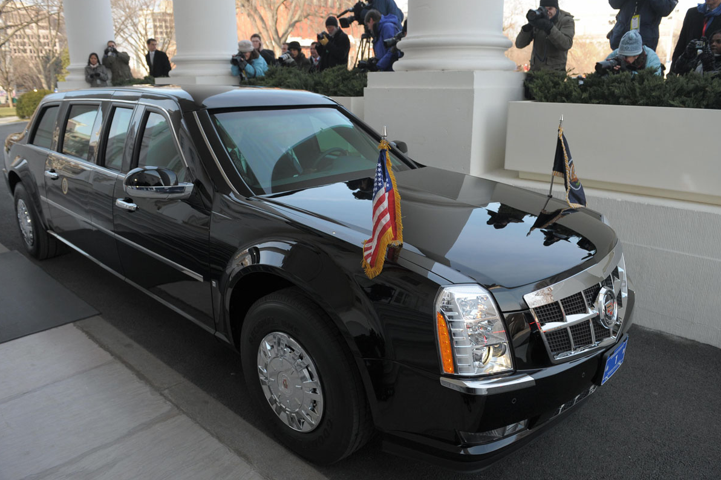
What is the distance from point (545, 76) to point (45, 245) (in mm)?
5242

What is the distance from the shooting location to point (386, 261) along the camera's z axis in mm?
2427

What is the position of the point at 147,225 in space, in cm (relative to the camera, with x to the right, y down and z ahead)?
(-136, -9, 365)

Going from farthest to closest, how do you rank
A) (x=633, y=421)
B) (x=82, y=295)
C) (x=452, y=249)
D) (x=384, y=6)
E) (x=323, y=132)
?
1. (x=384, y=6)
2. (x=82, y=295)
3. (x=323, y=132)
4. (x=633, y=421)
5. (x=452, y=249)

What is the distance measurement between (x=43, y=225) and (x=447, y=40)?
14.3 ft

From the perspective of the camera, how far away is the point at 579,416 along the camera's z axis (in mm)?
3332

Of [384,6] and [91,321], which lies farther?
[384,6]

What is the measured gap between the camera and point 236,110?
3.67 m

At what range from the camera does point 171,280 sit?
360cm

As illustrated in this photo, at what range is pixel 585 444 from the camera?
3.07 m

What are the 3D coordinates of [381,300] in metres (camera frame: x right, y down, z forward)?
(0.09, 0.25, 2.37)

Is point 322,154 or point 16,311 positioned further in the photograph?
point 16,311

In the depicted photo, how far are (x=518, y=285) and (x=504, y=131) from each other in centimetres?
404

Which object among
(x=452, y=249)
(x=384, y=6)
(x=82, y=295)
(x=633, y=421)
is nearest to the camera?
(x=452, y=249)

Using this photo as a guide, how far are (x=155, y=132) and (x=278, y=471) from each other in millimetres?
2250

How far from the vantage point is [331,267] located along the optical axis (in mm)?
2558

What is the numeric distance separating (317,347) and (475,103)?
12.6ft

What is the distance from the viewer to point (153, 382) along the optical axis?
3.57 metres

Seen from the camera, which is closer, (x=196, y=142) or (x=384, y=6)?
(x=196, y=142)

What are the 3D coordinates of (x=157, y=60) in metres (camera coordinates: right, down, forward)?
(-4.65, -4.11, 13.09)

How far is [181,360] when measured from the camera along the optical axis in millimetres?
3870

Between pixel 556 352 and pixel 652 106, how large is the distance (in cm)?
329

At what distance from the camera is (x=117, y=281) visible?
207 inches
